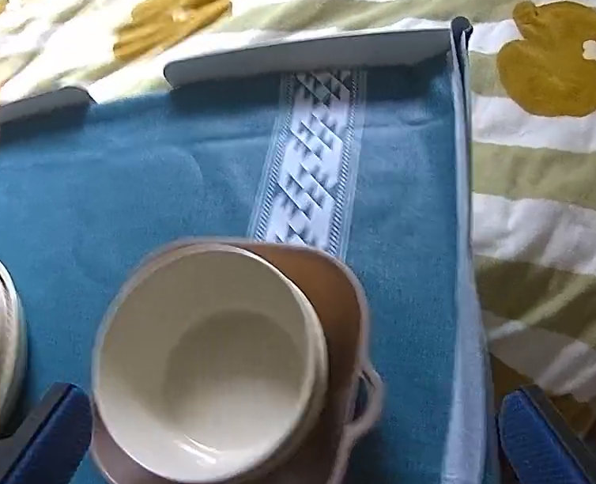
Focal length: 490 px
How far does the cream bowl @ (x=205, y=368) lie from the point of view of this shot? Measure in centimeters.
approx. 25.5cm
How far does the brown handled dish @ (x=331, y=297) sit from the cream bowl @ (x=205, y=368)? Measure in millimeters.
approx. 81mm
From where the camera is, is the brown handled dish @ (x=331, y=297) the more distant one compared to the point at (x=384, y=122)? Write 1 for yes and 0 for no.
0
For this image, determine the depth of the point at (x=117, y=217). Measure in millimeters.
approx. 406mm
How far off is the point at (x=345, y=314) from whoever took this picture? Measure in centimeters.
approx. 23.0cm
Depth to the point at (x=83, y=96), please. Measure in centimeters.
approx. 49.2cm
